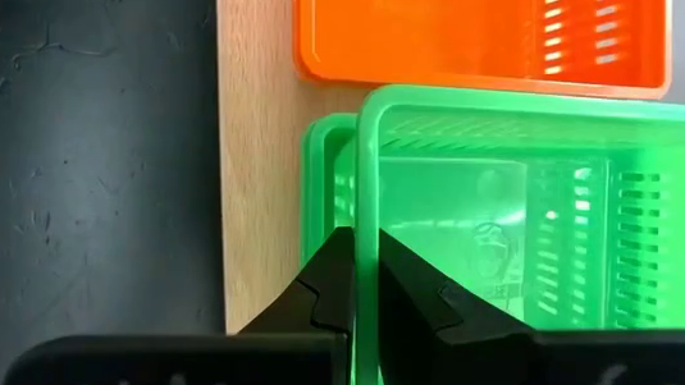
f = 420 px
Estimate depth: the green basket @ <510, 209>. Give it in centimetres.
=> approximately 19.6 cm
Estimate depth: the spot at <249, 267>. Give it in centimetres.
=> approximately 18.5 cm
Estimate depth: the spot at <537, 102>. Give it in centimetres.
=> approximately 10.0 cm
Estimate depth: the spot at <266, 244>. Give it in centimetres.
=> approximately 18.7 cm
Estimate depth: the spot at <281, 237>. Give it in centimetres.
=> approximately 18.8 cm
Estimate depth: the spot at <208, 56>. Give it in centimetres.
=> approximately 30.2 cm
